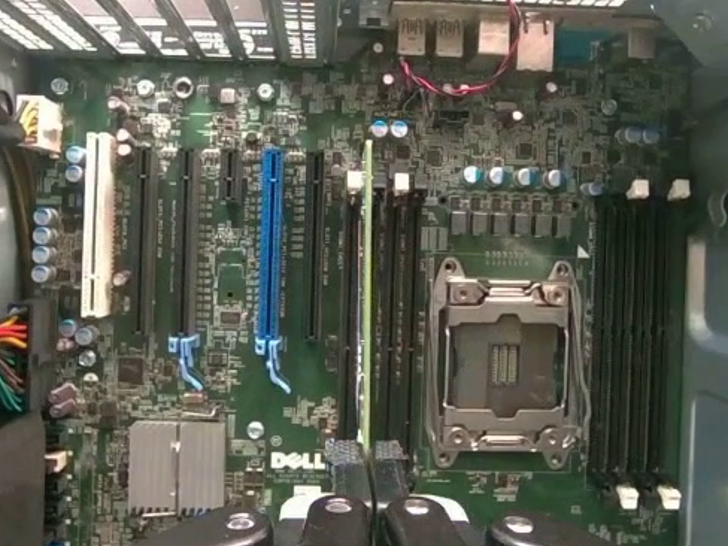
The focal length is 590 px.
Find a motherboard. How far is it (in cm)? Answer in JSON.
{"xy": [293, 261], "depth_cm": 28.7}
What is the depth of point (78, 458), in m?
0.284
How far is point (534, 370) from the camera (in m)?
0.288
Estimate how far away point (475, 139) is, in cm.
29.0
